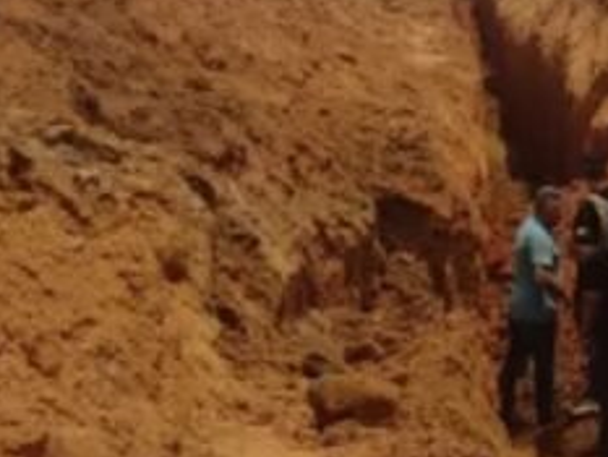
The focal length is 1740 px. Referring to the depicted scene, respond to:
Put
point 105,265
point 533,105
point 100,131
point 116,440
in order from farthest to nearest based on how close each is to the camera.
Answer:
point 533,105
point 100,131
point 105,265
point 116,440

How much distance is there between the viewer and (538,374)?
30.0 feet

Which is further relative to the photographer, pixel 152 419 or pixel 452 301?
pixel 452 301

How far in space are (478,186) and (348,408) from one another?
6476 mm

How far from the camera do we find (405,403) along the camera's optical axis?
7203mm

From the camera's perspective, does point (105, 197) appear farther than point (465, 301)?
No

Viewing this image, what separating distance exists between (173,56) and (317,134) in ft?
3.72

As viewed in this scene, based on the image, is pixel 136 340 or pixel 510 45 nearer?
pixel 136 340

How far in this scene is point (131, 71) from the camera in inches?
404

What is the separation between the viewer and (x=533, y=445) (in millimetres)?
9112

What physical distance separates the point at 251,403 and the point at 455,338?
2.02 m

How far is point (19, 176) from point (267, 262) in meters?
1.37

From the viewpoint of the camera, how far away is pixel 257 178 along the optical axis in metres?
9.56

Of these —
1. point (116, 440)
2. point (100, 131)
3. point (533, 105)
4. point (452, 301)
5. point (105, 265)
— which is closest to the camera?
point (116, 440)

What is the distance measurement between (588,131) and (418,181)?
4555 millimetres

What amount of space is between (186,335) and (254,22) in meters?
7.25

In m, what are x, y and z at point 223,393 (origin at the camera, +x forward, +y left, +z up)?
(7.06, 0.32, -0.66)

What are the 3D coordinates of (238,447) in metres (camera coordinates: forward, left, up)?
(6.60, 0.24, -0.82)

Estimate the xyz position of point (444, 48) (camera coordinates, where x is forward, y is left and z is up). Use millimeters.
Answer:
(18081, -1456, 1867)

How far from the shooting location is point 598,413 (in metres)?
8.52

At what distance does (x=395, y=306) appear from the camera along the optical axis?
1025 centimetres

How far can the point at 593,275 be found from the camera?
788 centimetres

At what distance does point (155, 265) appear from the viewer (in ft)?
24.6
